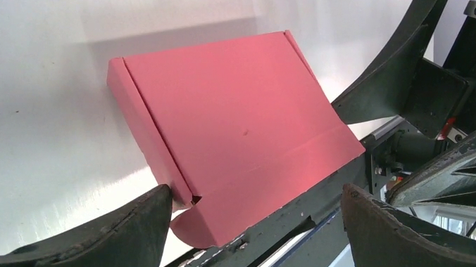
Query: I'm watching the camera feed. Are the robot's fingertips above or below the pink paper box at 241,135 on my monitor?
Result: Below.
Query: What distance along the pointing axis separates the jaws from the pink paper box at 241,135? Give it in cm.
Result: About 2.7 centimeters.
